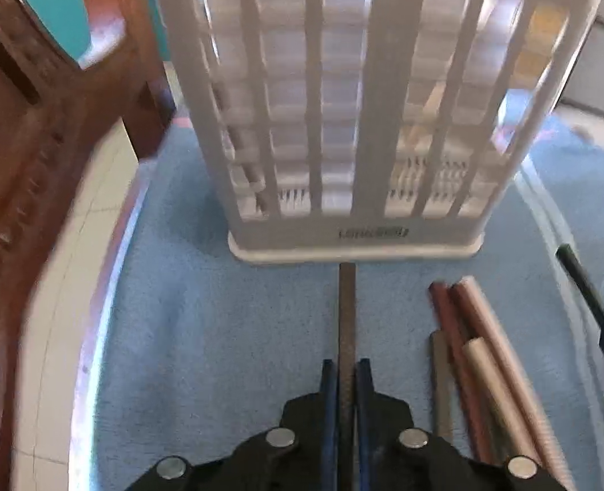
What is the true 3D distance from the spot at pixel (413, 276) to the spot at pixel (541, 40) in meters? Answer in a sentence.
The direct distance between the spot at pixel (413, 276) and the spot at pixel (541, 40) works out to 0.124m.

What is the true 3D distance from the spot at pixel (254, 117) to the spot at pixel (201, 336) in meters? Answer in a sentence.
The direct distance between the spot at pixel (254, 117) and the spot at pixel (201, 336) works out to 0.097m.

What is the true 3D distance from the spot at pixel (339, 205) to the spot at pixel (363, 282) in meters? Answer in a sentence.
The direct distance between the spot at pixel (339, 205) and the spot at pixel (363, 282) works out to 0.048m.

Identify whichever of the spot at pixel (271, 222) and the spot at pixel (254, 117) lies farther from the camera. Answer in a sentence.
Of the spot at pixel (271, 222) and the spot at pixel (254, 117), the one sitting further away is the spot at pixel (271, 222).

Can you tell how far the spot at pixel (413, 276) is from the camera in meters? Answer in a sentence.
The estimated depth of the spot at pixel (413, 276) from the camera is 0.167m.

